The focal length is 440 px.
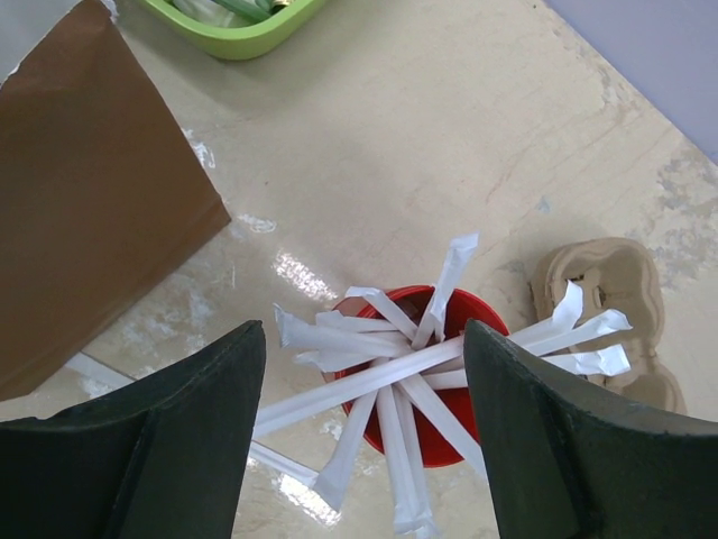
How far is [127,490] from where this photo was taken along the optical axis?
64 mm

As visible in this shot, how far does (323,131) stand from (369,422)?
0.267 m

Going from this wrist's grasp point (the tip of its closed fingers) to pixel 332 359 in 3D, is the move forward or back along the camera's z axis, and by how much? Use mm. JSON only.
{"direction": "forward", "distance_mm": 48}

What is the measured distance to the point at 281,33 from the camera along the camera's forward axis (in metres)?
0.346

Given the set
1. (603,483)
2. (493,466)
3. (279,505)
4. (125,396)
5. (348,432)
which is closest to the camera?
(603,483)

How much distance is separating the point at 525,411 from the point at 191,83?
1.315 feet

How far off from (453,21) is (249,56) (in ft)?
0.689

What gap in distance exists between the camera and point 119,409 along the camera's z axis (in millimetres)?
74

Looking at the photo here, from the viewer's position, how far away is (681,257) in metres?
0.475

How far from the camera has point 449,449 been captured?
0.261 metres

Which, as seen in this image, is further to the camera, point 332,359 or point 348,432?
point 348,432

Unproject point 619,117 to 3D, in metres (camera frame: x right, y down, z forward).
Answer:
(0.272, -0.171, 0.471)

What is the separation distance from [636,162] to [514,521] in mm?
488

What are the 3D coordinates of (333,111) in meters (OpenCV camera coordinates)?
(-0.032, -0.153, 0.409)

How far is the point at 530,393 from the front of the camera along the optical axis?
0.286 ft

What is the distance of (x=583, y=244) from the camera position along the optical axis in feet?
1.218

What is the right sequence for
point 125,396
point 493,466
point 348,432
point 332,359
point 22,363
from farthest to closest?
point 22,363 → point 348,432 → point 332,359 → point 493,466 → point 125,396

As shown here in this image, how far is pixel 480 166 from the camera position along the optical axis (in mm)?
435

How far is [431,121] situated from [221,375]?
14.95 inches

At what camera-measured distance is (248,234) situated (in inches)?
15.21

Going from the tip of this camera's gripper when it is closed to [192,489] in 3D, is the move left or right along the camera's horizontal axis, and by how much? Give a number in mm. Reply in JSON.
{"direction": "left", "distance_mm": 33}

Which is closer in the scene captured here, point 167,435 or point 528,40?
point 167,435

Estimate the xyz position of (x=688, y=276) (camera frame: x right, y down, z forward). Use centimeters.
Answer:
(34.9, 0.0, 47.5)

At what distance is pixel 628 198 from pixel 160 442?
1.689 ft

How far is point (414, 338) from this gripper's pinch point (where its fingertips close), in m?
0.141

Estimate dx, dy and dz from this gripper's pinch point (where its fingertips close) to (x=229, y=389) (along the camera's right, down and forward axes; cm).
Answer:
(-3.3, 1.0, -4.0)

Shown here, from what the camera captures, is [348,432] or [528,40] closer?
[348,432]
